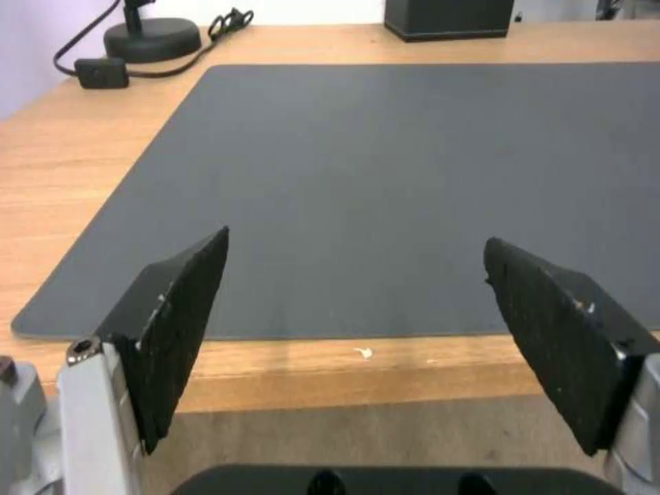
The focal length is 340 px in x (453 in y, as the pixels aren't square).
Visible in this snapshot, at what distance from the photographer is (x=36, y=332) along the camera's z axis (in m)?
0.170

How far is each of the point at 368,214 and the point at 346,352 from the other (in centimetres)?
9.3

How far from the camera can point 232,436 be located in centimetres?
96.3

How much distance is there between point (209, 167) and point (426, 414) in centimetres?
89.5

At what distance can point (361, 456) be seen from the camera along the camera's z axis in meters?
0.908

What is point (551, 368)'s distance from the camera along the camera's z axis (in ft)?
0.306

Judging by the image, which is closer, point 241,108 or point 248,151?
point 248,151

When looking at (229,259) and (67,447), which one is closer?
(67,447)

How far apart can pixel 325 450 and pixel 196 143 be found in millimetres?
791

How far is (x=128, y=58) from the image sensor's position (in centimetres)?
50.2

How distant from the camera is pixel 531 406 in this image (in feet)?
3.259

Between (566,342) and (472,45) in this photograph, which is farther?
(472,45)

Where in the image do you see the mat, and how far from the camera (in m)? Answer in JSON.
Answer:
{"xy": [412, 171], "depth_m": 0.280}

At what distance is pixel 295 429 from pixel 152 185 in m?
0.824

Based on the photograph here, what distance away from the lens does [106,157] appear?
0.987 feet

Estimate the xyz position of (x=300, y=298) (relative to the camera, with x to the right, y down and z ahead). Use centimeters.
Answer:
(-1.6, 2.0, 19.0)

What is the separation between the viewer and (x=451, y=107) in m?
0.373

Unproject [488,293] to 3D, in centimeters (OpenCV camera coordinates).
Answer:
(9.0, 1.9, 19.1)
